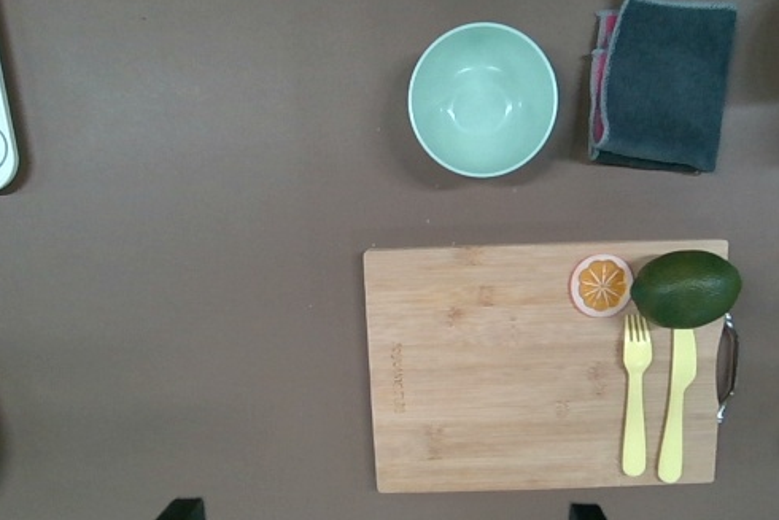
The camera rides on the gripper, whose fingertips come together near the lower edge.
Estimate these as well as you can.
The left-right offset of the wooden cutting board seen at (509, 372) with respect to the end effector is nine centimetres to the right.
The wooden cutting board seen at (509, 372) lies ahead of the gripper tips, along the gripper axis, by forty centimetres.
